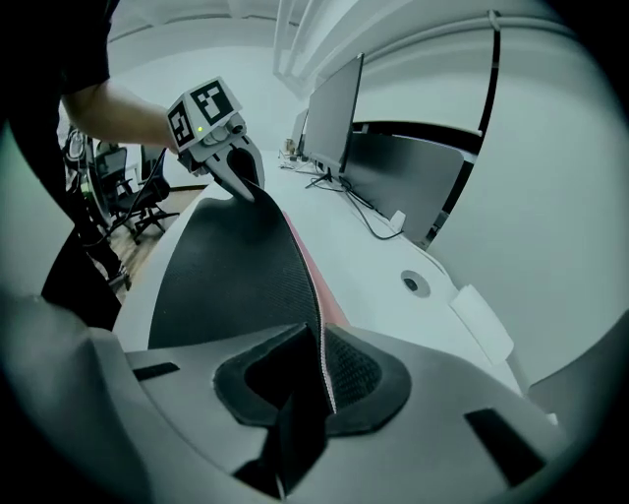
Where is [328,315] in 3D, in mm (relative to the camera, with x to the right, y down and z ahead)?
(16, 83, 179)

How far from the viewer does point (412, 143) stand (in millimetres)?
304

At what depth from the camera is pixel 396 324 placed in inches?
7.17

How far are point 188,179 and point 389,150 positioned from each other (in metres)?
3.182

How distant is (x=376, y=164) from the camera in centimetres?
45.1

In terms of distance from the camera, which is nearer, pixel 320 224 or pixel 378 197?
pixel 320 224

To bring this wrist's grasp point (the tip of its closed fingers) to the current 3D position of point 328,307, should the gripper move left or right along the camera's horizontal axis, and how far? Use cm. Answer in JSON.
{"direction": "right", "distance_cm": 2.3}

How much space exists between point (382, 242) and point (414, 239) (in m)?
0.100

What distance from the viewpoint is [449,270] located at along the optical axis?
0.456 meters

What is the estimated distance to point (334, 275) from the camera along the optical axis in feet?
0.783

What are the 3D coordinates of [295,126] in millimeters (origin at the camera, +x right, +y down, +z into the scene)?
(-232, -1361, 1346)

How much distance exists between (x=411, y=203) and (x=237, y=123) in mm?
417

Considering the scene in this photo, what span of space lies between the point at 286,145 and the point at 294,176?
4.218 ft

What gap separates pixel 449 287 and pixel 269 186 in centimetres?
63.4

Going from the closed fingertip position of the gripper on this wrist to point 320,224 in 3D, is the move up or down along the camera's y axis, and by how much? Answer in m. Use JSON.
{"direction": "up", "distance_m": 0.115}

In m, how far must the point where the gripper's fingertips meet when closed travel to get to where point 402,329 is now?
0.156

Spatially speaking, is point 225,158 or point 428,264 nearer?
point 225,158

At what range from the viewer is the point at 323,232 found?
33.5cm

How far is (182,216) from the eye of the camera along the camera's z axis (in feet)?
0.957

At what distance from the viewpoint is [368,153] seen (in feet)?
1.575

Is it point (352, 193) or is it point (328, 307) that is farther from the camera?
point (352, 193)

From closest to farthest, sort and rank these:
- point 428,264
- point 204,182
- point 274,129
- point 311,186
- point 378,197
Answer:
1. point 428,264
2. point 378,197
3. point 311,186
4. point 274,129
5. point 204,182

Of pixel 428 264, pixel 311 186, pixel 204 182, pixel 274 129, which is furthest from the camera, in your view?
pixel 204 182

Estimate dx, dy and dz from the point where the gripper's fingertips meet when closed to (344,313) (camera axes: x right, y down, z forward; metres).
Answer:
(0.044, 0.030, 0.079)

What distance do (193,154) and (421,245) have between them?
0.505 m

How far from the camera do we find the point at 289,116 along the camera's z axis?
185.4 centimetres

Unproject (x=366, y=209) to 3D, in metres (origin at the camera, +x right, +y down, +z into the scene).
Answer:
(0.175, -0.146, 0.501)
